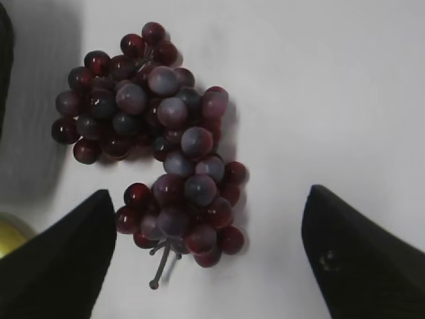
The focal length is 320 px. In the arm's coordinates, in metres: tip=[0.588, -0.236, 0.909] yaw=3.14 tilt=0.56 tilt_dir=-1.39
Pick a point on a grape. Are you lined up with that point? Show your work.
Grape: at (153, 113)
Where the gripper would land: (224, 203)
Error right in the picture ≈ -0.043 m
Error up in the picture ≈ 0.057 m
Picture right, in the arm's axes = (cos(yaw), sin(yaw)) = (cos(3.14), sin(3.14)) = (-1.000, 0.002)
Picture up, in the arm's axes = (-sin(yaw), cos(yaw)) = (-0.002, -1.000)
Move = error right × picture right + error up × picture up = -0.043 × (-1.000, 0.002) + 0.057 × (-0.002, -1.000) = (0.043, -0.057) m
Target = tip + move = (0.588, -0.236) + (0.043, -0.057) = (0.631, -0.293) m
Distance to move = √(0.043² + (-0.057)²) = 0.071 m
Lined up (within 0.02 m)? 0.071 ≥ 0.02, so no
